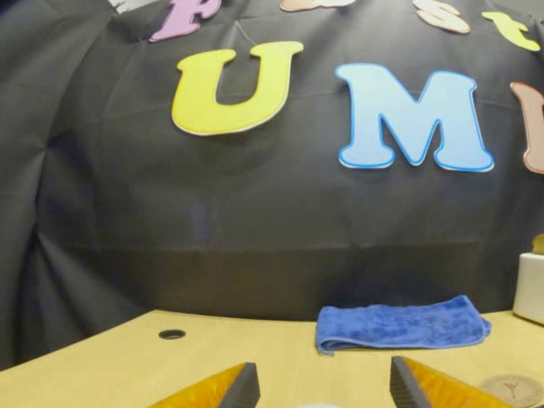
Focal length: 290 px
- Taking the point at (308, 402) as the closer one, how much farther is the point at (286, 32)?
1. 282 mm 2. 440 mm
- 2
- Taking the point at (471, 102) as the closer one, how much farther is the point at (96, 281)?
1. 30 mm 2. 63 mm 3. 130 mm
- 3
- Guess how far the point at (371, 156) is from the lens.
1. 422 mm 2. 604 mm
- 2
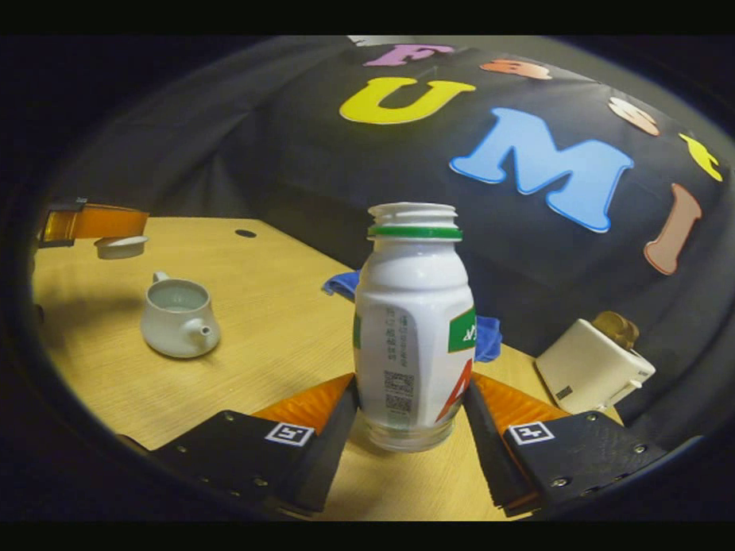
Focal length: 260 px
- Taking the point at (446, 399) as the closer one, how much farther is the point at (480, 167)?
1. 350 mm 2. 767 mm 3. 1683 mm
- 1
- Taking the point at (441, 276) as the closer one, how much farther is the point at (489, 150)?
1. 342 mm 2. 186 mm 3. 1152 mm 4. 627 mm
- 1
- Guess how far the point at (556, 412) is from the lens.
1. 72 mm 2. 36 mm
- 1
